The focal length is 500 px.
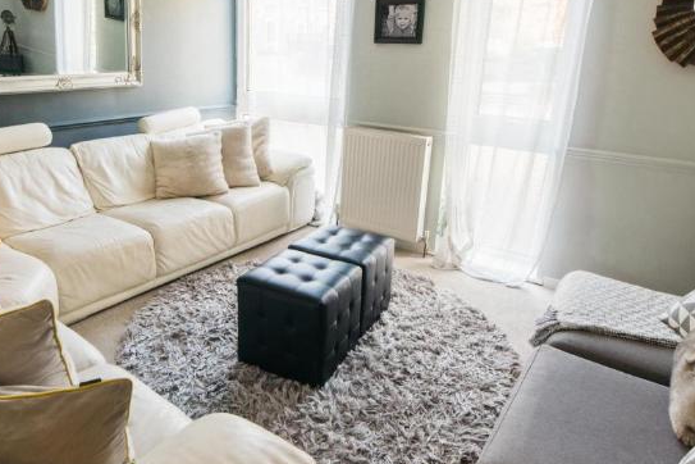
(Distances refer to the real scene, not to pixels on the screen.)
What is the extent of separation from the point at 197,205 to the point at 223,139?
623mm

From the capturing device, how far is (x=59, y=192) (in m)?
2.84

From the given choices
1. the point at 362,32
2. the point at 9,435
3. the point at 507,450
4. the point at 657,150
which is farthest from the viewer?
the point at 362,32

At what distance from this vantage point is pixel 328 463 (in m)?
1.89

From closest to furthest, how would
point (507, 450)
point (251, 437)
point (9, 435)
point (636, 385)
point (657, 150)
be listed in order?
point (9, 435)
point (251, 437)
point (507, 450)
point (636, 385)
point (657, 150)

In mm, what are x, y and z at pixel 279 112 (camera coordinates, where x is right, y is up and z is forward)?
(-610, 1048, 4191)

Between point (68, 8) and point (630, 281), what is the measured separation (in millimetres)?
3977

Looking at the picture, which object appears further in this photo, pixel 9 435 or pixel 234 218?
pixel 234 218

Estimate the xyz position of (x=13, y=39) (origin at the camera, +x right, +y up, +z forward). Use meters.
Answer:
(-2.10, 1.21, 2.81)

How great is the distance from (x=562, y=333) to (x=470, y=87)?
1800 mm

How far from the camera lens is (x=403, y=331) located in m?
2.72

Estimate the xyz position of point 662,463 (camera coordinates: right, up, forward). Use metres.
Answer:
(0.79, -0.58, 1.44)

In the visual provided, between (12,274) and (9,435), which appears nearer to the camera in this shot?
(9,435)

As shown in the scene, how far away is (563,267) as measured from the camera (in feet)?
11.1

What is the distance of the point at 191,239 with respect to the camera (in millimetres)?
3025

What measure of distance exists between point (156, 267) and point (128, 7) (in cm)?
202

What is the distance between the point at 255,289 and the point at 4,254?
1270mm

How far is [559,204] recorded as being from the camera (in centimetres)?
330

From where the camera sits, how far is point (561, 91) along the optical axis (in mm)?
3015

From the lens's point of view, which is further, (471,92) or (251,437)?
(471,92)

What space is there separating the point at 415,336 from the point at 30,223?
86.8 inches

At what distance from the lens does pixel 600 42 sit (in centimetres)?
294

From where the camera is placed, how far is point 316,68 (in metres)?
3.93
